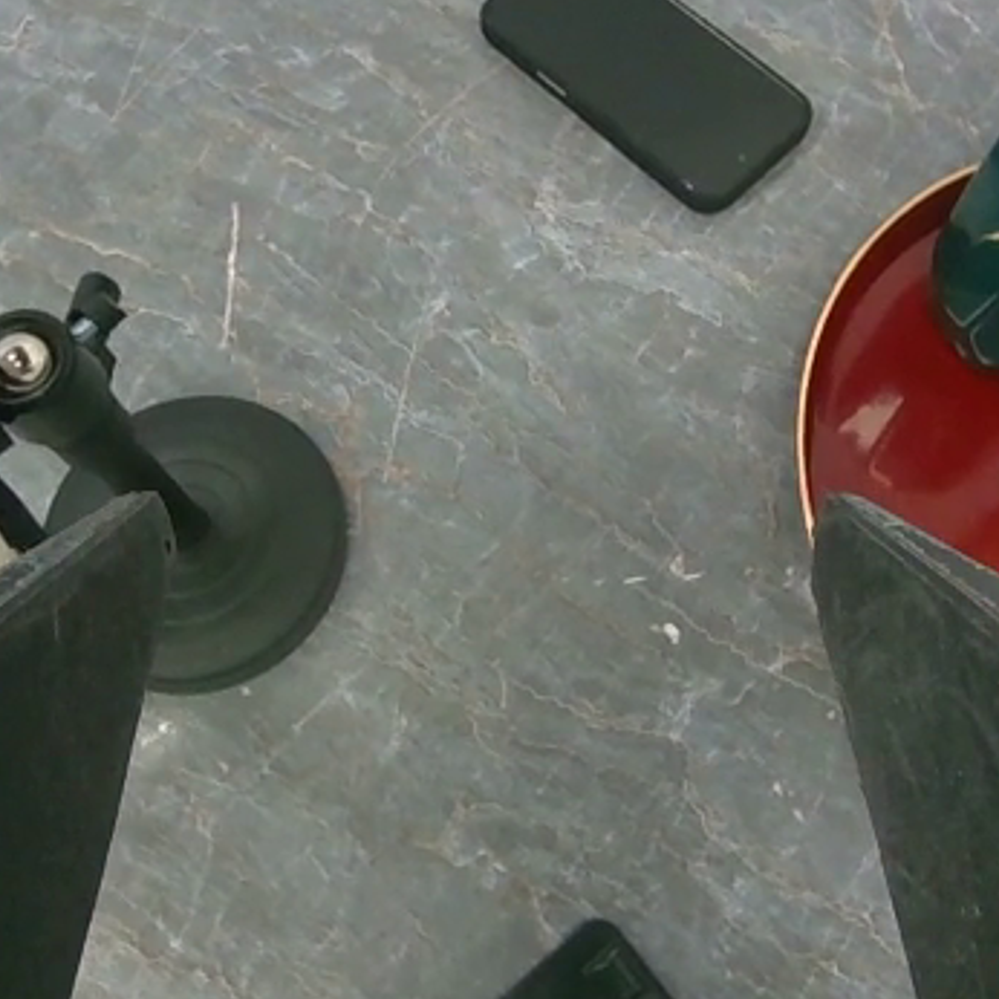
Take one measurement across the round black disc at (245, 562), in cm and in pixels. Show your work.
True span ≈ 10.6 cm
Edge pixels: (236, 399), (252, 676)
Span in the image = √((252 − 236)² + (676 − 399)²) = 277 px
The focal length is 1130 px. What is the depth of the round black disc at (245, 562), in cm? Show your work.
Distance = focal length × true span / span in the image = 1130 × 10.6 / 277 = 43.2 cm
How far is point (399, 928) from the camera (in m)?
0.37
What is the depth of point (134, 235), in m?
0.48
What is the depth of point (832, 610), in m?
0.14
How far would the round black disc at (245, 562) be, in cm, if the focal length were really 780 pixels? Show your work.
Distance = focal length × true span / span in the image = 780 × 10.6 / 277 = 29.8 cm
